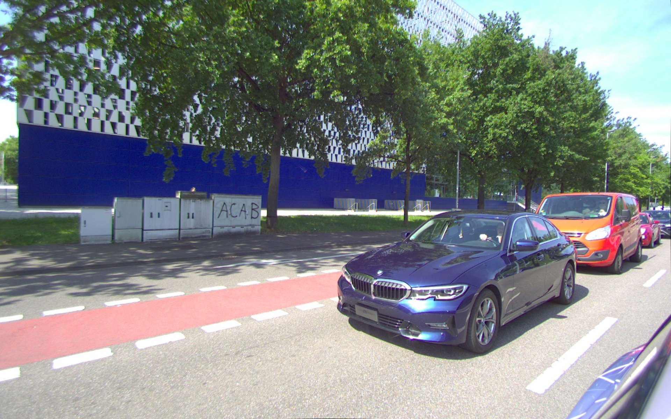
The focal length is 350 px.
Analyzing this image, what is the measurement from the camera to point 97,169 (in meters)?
22.9

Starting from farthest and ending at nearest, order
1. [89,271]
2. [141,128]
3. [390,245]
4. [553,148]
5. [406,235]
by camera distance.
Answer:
[553,148] → [141,128] → [89,271] → [406,235] → [390,245]

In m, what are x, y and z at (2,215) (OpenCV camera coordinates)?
(-15.04, 0.47, 15.89)

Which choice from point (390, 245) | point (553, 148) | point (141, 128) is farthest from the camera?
point (553, 148)

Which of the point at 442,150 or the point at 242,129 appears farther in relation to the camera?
the point at 442,150

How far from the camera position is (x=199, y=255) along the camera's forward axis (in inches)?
383

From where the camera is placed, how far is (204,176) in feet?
90.4

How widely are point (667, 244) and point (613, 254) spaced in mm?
10653

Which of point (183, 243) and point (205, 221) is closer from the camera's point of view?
point (183, 243)

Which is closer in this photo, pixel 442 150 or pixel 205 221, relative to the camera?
pixel 205 221

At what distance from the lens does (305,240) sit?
1340 centimetres

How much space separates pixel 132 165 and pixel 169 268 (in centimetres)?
1948

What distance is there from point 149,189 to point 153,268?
19.4 meters

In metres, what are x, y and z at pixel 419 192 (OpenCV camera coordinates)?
(11.72, -1.71, 46.00)

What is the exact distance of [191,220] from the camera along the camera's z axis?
12.6 metres

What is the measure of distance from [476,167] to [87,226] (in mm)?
24078

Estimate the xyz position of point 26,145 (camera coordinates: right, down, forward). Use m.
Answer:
(-18.11, -3.46, 20.62)

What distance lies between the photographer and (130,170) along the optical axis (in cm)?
2418

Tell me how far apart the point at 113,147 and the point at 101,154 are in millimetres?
860

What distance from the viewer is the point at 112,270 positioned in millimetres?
7807

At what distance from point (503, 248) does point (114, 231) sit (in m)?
11.3

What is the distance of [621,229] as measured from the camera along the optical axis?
26.7 feet

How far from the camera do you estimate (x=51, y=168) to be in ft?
70.2
